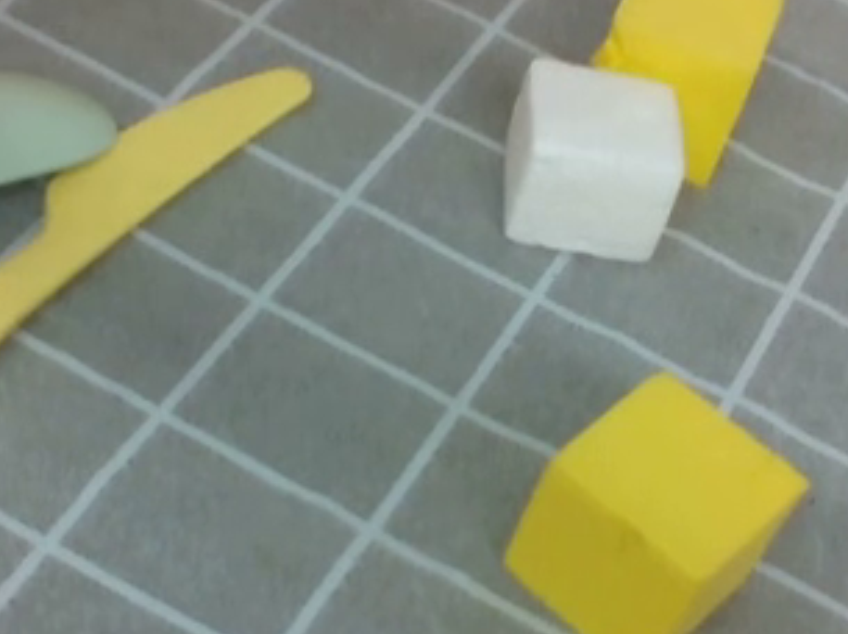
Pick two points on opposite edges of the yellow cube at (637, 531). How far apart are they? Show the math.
True size ≈ 4.9 cm
Opposite edges: (561, 618), (732, 424)
Apparent size = sqrt((732 - 561)^2 + (618 - 424)^2) = 259 px
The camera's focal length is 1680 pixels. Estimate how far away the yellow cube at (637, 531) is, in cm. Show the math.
Distance from the camera = focal length * true size / apparent size = 1680 * 4.9 / 259 = 31.8 cm
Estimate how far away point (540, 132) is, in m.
0.367
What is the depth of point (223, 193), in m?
0.378
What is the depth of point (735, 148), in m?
0.419
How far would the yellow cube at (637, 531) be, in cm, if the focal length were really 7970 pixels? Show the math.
Distance from the camera = focal length * true size / apparent size = 7970 * 4.9 / 259 = 150.8 cm
